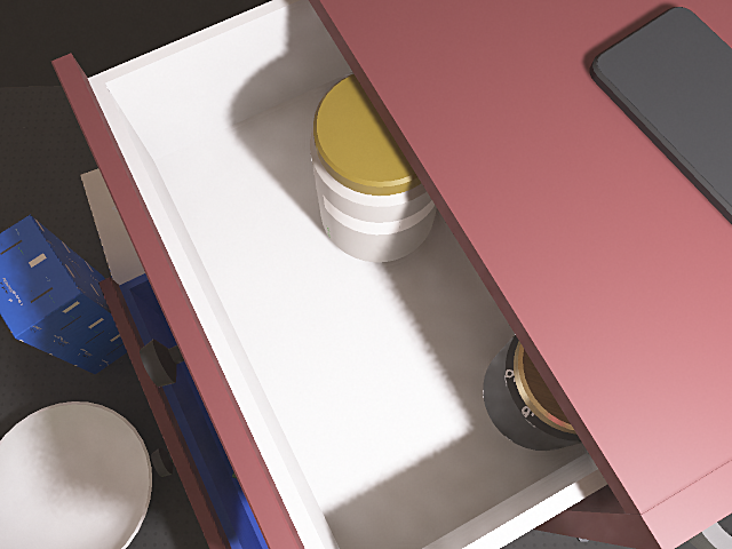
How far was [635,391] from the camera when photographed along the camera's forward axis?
0.291 m

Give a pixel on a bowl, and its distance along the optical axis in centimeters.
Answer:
[72, 479], 69.1 centimeters

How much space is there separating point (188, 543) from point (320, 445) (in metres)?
0.344

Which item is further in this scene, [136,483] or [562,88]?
[136,483]

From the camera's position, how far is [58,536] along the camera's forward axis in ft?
2.201

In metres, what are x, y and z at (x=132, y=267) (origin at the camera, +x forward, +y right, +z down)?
(0.748, -0.266, -0.008)

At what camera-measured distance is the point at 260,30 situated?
1.368 ft

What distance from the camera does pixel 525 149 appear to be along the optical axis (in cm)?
33.0

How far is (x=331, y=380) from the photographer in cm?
42.9

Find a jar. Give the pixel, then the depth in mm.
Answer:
(365, 180), 346 mm

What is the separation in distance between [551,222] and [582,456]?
168mm

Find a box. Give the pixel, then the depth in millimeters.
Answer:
[55,299], 574 millimeters

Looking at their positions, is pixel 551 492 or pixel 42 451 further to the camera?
pixel 42 451

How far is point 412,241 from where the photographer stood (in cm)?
43.2

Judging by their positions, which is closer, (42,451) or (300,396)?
(300,396)

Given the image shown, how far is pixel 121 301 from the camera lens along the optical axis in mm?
622

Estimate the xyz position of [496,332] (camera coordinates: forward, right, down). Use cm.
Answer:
(43.9, 8.7, 3.9)

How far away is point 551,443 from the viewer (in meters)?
0.363

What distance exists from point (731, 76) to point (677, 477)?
0.663 ft

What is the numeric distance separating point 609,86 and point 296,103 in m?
0.242
